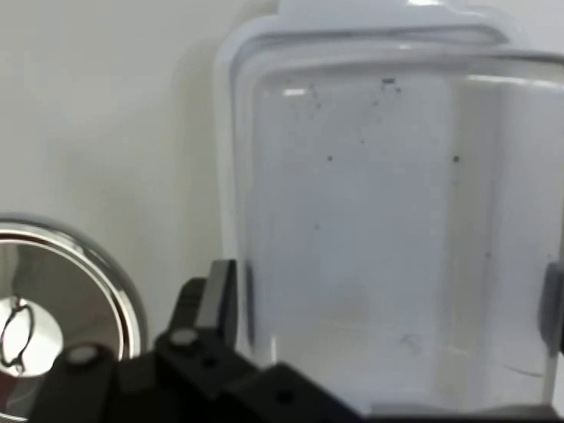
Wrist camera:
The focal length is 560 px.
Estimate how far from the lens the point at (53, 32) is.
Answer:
198 mm
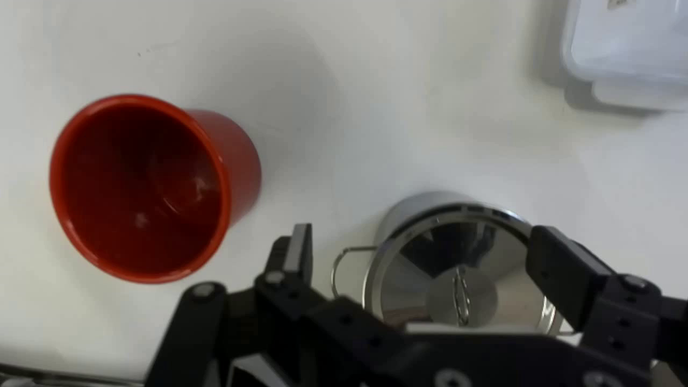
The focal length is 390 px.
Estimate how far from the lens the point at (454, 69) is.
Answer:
244 mm
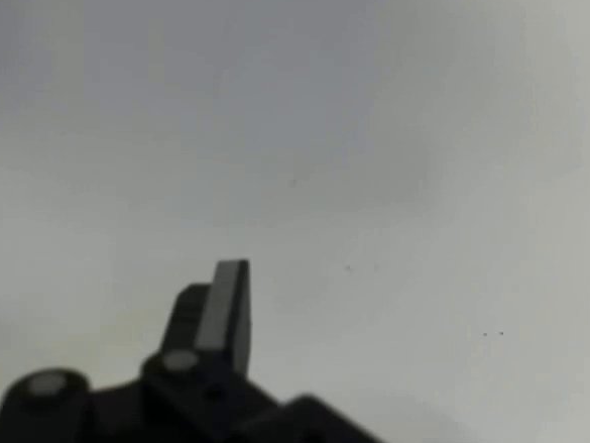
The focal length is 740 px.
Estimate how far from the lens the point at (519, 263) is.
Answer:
259 mm
